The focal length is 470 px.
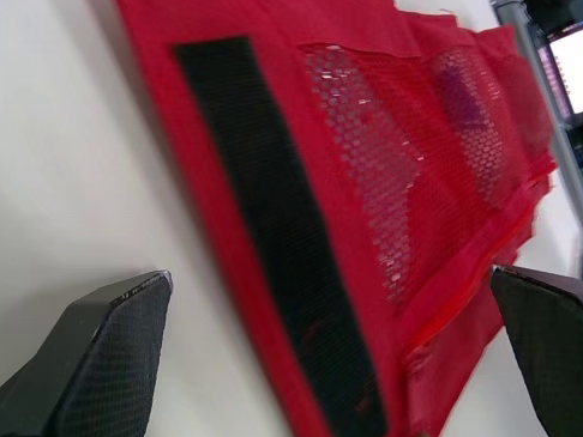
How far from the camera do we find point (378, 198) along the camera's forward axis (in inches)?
6.12

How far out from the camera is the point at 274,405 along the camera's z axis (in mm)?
111

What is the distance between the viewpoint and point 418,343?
15.1 cm

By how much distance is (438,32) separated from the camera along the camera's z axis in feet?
0.839

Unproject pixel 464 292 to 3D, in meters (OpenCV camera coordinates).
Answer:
(0.067, 0.029, 0.182)

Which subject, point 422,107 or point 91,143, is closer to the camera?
point 91,143

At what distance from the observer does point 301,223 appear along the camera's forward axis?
117mm

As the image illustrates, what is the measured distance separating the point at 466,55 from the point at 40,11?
225 mm

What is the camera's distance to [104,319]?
7.0 centimetres

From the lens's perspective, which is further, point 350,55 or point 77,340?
point 350,55

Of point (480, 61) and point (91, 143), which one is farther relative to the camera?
point (480, 61)

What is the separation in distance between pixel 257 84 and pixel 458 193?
0.122 meters

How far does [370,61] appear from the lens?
182 mm

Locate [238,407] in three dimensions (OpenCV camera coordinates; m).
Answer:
(-0.012, 0.042, 0.103)

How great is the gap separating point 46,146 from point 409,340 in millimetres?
117

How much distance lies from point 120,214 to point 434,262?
0.120 metres

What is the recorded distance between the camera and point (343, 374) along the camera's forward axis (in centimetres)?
12.1

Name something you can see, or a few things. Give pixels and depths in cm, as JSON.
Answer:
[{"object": "velcro strip", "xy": [276, 262], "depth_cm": 11.3}]
